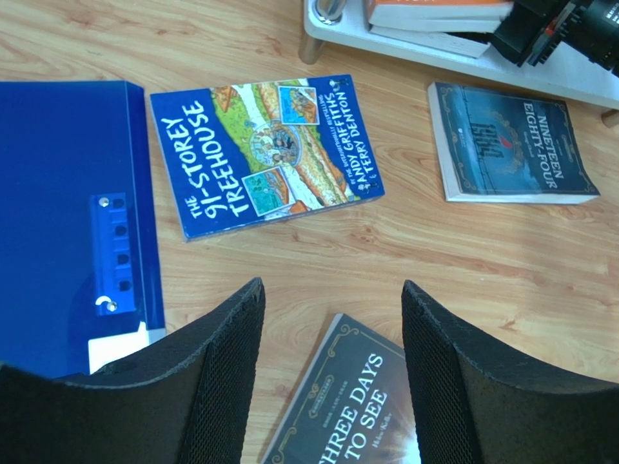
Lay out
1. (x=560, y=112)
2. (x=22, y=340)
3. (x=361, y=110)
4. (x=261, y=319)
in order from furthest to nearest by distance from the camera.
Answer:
(x=560, y=112) > (x=361, y=110) > (x=22, y=340) > (x=261, y=319)

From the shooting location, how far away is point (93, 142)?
367 mm

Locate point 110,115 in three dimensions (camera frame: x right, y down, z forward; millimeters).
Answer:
(-174, -102, 376)

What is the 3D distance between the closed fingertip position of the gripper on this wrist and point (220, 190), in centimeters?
24.7

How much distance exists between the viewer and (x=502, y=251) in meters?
0.476

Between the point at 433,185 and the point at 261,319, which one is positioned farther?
the point at 433,185

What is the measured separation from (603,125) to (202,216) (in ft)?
1.913

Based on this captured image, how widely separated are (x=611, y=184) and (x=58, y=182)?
66.3 centimetres

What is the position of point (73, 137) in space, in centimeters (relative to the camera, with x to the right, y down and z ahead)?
(-19.9, -8.0, 36.4)

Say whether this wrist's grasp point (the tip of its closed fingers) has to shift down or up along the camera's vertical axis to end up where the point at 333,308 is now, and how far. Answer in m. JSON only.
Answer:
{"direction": "down", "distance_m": 0.053}

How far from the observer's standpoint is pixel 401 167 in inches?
18.25

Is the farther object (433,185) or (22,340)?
(433,185)

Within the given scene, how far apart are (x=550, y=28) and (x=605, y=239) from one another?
12.28 inches

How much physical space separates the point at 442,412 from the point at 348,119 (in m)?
0.370

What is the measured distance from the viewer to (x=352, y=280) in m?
0.414

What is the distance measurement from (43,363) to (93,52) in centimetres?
27.3

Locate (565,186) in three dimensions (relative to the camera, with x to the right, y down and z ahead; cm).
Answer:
(31.4, -5.6, 49.4)

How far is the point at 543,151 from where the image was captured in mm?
506

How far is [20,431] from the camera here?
0.040m

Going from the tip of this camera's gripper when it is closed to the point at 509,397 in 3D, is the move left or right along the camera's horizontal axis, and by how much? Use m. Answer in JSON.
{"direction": "right", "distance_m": 0.019}

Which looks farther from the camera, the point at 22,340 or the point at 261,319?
the point at 22,340

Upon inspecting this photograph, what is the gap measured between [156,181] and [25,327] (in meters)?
0.151

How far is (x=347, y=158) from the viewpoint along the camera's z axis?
1.368 ft

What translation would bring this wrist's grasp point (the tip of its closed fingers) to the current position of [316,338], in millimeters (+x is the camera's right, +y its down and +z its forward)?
(-2, 79, 241)

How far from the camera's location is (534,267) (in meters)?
0.484

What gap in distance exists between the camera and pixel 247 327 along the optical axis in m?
0.117

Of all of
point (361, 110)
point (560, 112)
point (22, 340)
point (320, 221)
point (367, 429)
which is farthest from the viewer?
point (560, 112)
